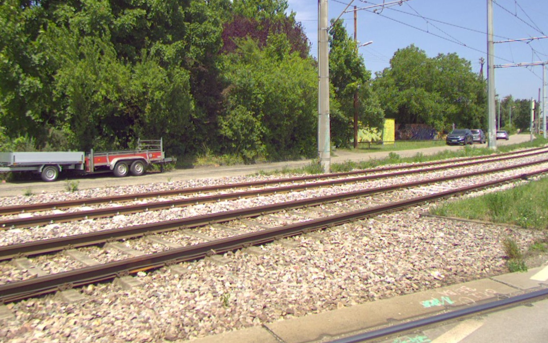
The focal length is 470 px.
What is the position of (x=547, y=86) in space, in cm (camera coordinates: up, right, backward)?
(1131, 3685, -6811)

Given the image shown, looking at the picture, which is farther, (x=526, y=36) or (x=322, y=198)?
(x=526, y=36)

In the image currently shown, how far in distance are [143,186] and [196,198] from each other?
2762 millimetres

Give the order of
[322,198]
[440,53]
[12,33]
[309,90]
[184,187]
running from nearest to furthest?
[322,198] < [184,187] < [12,33] < [309,90] < [440,53]

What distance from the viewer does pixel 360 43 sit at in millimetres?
34395

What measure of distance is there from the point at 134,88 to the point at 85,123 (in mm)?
2295

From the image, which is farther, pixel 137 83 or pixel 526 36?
pixel 526 36

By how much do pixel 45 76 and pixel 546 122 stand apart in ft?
223

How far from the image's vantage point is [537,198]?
942 cm

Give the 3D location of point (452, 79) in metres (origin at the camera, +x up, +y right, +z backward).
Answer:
(12.48, 24.80, -68.39)

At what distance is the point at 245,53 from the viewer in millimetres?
25798

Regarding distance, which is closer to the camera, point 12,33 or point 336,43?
point 12,33

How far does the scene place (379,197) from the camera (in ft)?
38.8

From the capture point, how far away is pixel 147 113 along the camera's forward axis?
18.5m

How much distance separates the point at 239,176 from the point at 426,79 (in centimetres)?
5959

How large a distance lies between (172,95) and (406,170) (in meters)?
10.2

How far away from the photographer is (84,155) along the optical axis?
15151 millimetres

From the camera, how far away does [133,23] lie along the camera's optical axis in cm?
1812

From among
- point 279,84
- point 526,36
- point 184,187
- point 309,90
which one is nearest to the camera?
point 184,187

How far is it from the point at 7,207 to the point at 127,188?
11.6 feet

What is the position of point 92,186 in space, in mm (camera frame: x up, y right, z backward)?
(-432, -5319, -13330)

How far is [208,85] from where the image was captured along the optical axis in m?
22.3

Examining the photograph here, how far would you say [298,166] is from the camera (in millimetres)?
21169
